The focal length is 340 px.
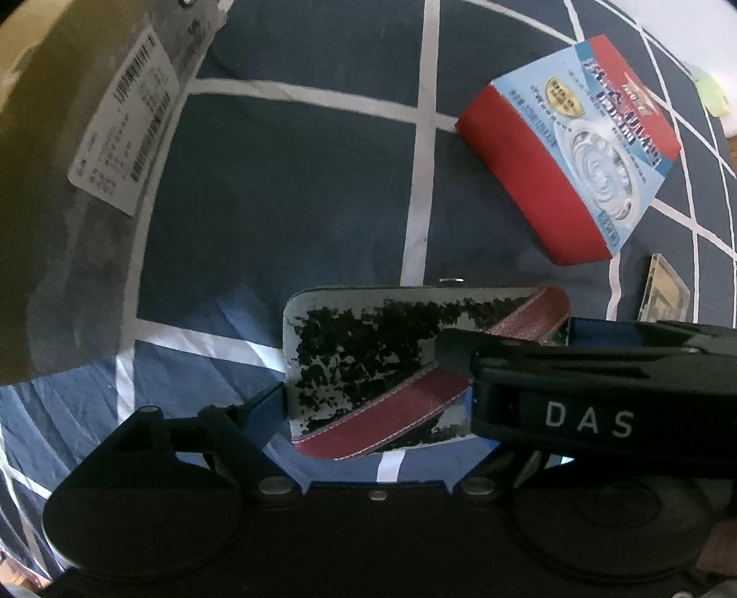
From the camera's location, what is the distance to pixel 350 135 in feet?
0.553

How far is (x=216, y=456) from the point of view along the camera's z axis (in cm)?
7.0

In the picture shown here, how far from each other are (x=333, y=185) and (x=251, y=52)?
0.360 ft

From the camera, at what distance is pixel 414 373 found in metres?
0.138

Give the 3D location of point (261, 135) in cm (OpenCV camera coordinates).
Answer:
(-6.2, -9.1, 16.0)

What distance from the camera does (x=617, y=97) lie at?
0.148 m

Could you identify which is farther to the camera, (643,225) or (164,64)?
(643,225)

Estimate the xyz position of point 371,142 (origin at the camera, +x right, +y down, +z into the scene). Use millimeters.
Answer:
(-3, -88, 171)

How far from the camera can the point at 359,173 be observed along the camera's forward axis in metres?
0.170

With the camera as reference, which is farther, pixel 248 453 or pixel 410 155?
pixel 410 155

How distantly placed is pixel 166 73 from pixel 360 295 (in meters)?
0.173

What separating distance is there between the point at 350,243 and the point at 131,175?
0.410 feet

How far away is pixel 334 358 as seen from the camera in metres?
0.132

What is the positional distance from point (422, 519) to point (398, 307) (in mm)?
91

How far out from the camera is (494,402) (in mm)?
81

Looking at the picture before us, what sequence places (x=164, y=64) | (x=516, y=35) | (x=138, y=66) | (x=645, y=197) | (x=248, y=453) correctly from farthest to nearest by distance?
(x=516, y=35) > (x=645, y=197) > (x=164, y=64) > (x=138, y=66) > (x=248, y=453)

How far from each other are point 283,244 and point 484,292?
0.321 ft

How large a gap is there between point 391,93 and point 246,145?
89 millimetres

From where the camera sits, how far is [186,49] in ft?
0.473

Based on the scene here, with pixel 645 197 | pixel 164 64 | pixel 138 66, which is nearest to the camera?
pixel 138 66

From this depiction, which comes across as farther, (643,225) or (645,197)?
(643,225)

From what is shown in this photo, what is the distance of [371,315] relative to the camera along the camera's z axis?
0.435 ft

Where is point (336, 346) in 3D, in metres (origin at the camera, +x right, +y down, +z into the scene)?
(-0.016, 0.017, 0.132)
